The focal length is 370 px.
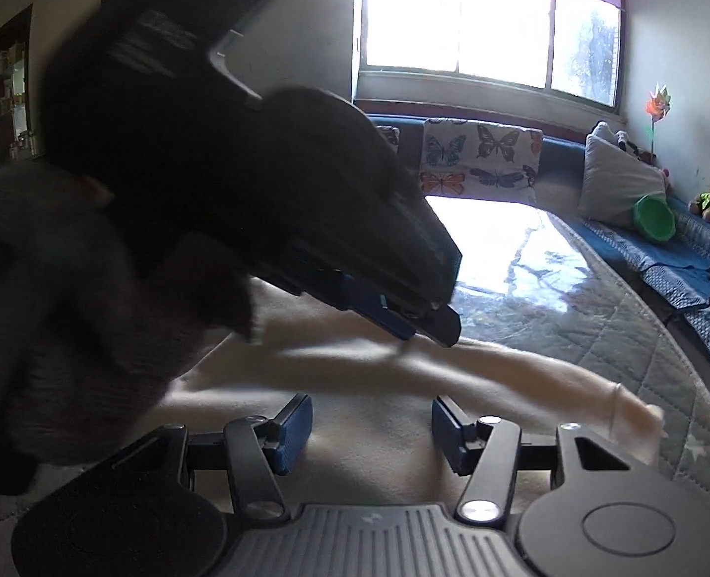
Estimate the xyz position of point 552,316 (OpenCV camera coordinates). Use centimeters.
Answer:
(17.0, 2.2, 28.6)

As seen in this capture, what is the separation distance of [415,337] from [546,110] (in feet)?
9.026

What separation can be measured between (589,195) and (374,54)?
1.720 meters

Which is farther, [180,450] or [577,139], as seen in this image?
[577,139]

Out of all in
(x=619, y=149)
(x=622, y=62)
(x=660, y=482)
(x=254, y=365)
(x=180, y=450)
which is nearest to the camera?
(x=660, y=482)

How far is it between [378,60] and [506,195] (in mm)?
1443

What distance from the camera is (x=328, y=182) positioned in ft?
0.299

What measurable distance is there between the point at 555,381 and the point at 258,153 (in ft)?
0.584

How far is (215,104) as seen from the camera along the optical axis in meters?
0.081

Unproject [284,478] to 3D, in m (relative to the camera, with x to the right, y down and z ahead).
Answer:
(-0.029, 0.076, 0.134)

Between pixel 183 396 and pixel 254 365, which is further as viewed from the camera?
pixel 254 365

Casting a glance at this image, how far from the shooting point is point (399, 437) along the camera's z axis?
0.497 feet

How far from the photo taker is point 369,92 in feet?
7.510

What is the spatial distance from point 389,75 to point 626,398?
2582mm

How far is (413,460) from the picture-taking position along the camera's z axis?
0.141 m

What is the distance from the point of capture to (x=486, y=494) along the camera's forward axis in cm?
5.9

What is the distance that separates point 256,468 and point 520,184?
6.173 ft

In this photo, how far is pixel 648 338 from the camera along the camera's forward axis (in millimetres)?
256

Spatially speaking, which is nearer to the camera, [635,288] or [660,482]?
[660,482]

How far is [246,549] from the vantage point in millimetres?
46

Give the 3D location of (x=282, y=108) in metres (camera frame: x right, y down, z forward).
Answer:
(-0.018, -0.045, 0.083)

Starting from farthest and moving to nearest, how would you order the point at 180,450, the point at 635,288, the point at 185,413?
the point at 635,288 > the point at 185,413 > the point at 180,450

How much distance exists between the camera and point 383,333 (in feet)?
0.701
